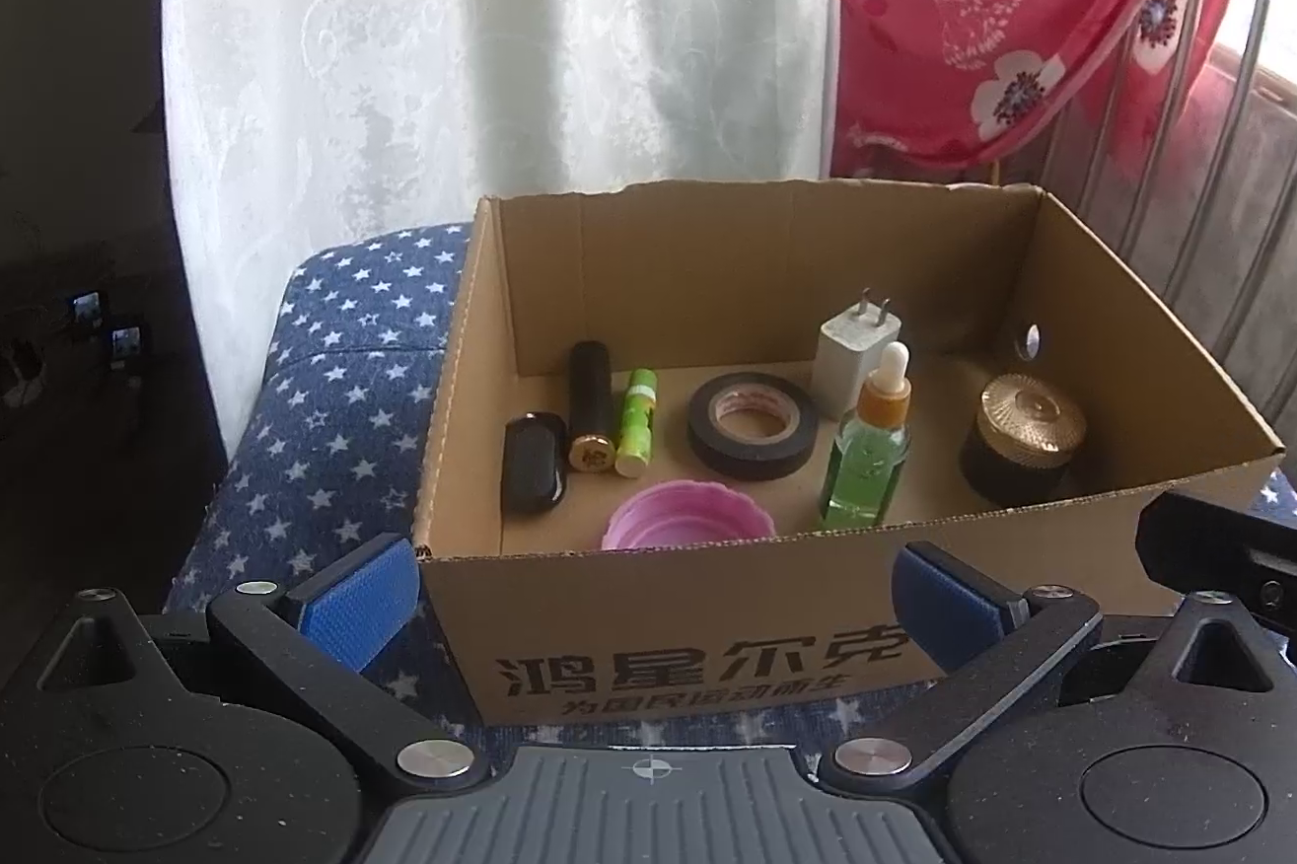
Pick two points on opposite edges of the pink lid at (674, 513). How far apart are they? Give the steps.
Actual size ≈ 6.5 cm
Opposite edges: (609, 518), (761, 507)
Size in the image = √((761 − 609)² + (518 − 507)²) = 152 px
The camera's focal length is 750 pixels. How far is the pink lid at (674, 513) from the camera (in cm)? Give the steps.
Distance = focal length × actual size / size in the image = 750 × 6.5 / 152 = 32.1 cm
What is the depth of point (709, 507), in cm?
32.5
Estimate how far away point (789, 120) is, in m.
1.129
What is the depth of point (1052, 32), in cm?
104.3
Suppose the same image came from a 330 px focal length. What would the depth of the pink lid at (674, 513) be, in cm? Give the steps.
Distance = focal length × actual size / size in the image = 330 × 6.5 / 152 = 14.1 cm
